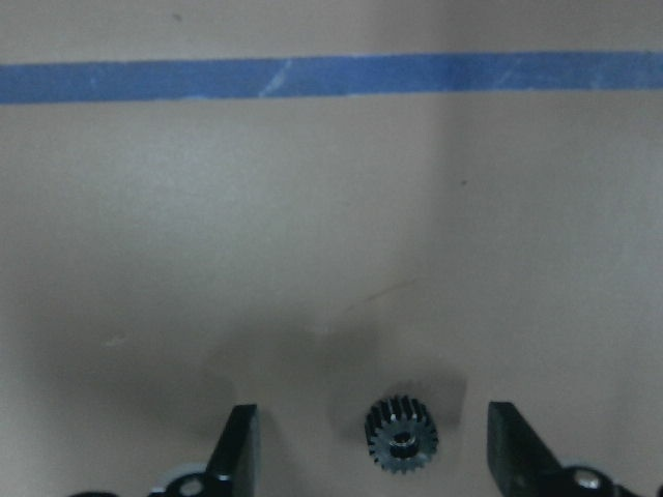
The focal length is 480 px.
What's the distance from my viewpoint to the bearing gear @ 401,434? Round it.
15 centimeters.
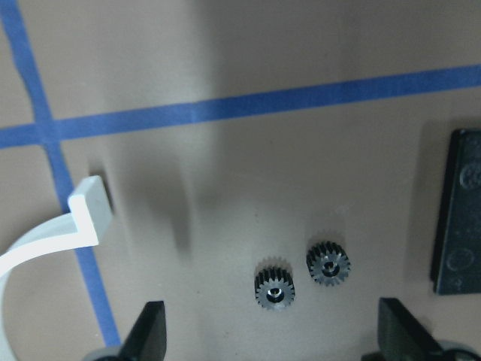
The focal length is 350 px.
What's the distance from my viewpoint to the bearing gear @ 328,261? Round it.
18 centimeters.
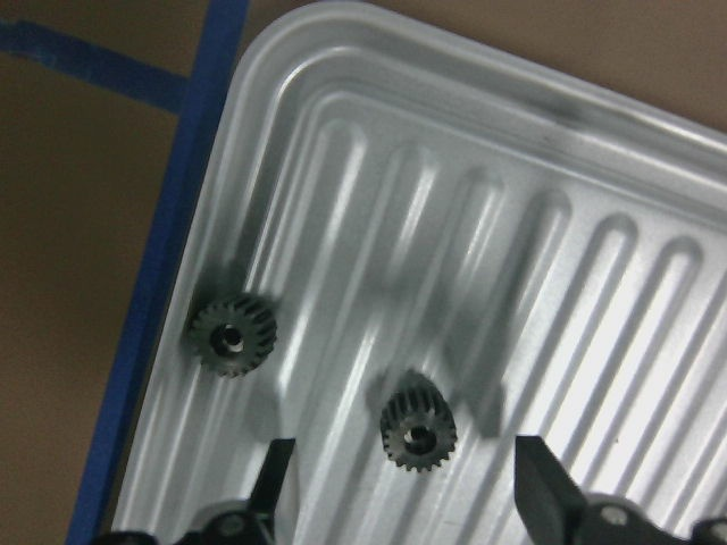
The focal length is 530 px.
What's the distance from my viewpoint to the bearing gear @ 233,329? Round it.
14 centimeters.
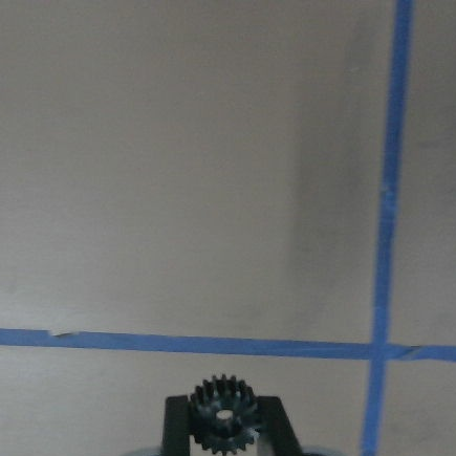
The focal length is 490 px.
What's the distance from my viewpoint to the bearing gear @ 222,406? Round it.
14 centimeters.
